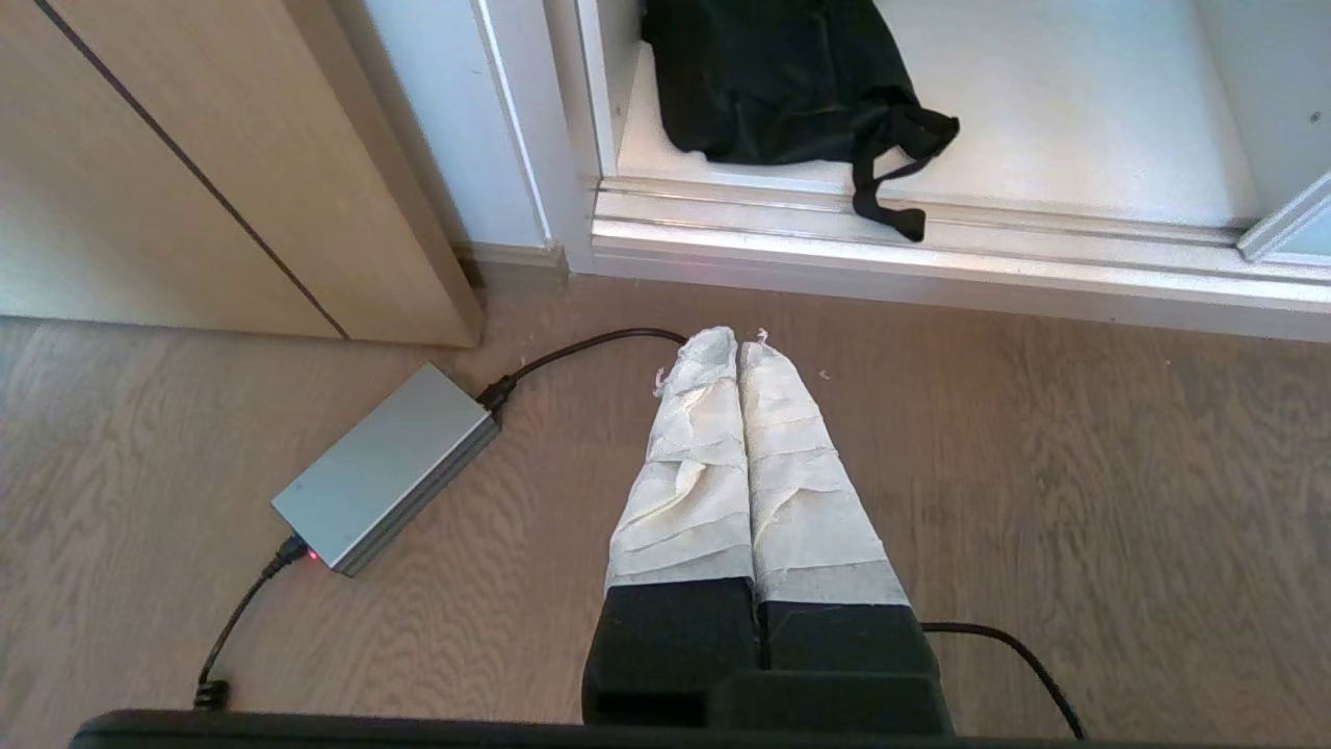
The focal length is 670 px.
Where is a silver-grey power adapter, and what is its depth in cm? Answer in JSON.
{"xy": [348, 502], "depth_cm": 69.0}
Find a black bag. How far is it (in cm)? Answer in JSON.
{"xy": [783, 81], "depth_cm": 81.3}
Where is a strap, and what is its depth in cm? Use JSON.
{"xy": [917, 128], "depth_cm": 80.3}
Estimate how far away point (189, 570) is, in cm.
72.3
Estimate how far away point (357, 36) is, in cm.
54.2
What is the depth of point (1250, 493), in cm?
74.2
